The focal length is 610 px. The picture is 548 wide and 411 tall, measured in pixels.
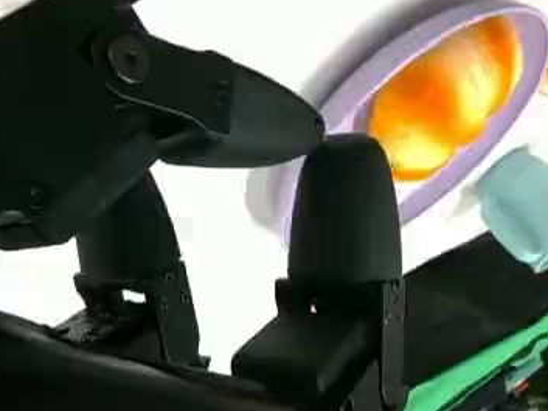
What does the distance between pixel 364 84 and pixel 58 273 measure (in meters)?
0.17

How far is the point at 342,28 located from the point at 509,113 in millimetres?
188

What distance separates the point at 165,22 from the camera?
214mm

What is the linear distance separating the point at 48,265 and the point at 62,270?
1.1cm

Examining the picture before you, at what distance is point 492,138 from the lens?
0.42 m

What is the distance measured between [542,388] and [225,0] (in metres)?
4.50

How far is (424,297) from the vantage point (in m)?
0.98

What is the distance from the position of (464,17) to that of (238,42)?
11.1 cm

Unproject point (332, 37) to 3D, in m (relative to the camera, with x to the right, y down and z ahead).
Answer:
(0.026, -0.072, 0.272)

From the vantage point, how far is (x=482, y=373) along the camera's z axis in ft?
3.42

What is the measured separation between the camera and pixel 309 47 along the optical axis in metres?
0.27

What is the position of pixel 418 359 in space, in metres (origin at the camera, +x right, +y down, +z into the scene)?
(0.227, 0.242, 0.930)

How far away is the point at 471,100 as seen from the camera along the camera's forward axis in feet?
0.99

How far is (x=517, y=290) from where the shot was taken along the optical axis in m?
1.00

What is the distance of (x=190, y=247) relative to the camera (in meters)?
0.35

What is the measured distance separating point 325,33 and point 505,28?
10.5 centimetres

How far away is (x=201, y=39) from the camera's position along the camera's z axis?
229 millimetres

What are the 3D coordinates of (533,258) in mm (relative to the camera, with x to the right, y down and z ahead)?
(227, 46, 517)
